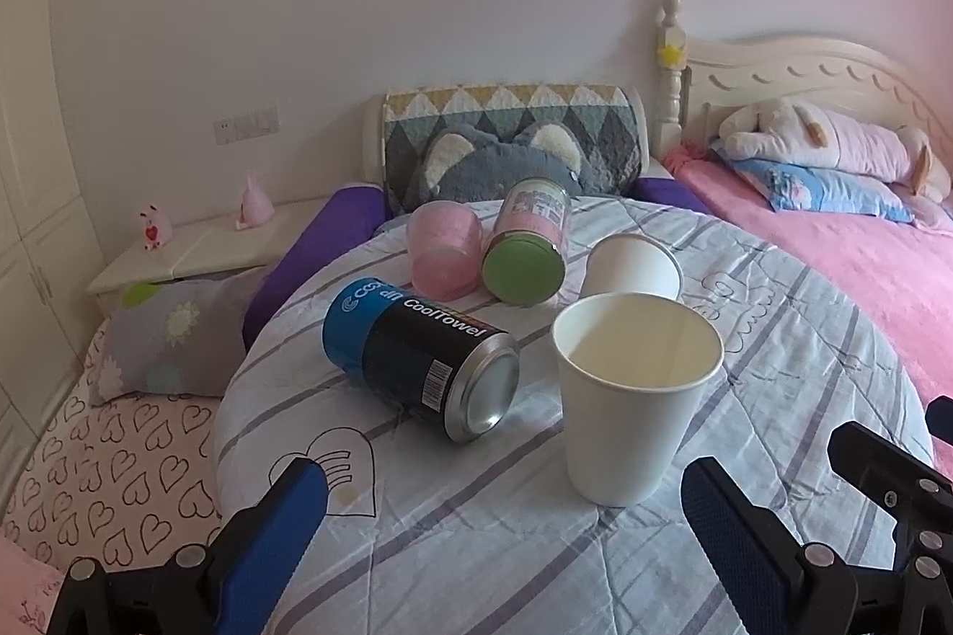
[request] If a vertical line is drawn on the image halfway between the white paper cup at (631, 398) and the pink cup at (443, 247), is the white paper cup at (631, 398) to its left or right?
[reply] right
[request] A point further along the ray from the white paper cup at (631, 398) past the pink cup at (443, 247) lies on which side of the pink cup at (443, 247), right or left?
[reply] left
[request] Would the white paper cup at (631, 398) need a longer hook than the green-lidded jar to pull it in to the camera?
[reply] no
[request] Measuring in pixels up from the bottom edge of the photo, is the green-lidded jar at a greater height than the white paper cup at (631, 398)?
[reply] yes
